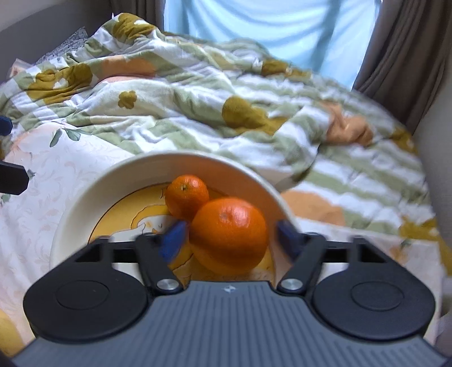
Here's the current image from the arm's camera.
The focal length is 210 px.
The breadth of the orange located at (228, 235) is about 4.9 centimeters.
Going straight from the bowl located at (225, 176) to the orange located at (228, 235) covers 7.5 centimeters.
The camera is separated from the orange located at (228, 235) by 11.6 centimeters.
